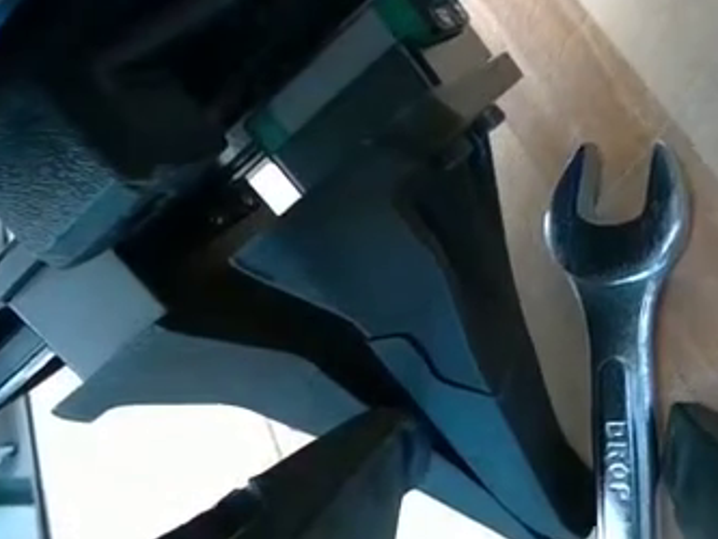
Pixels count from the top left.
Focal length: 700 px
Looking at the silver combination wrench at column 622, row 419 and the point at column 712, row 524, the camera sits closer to the point at column 712, row 524.
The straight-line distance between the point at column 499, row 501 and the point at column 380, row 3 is 79 mm.
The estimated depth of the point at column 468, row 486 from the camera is 114 mm.
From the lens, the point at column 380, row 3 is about 95 mm away.
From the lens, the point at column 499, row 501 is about 113 mm away.
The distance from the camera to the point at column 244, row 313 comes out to 111 mm.
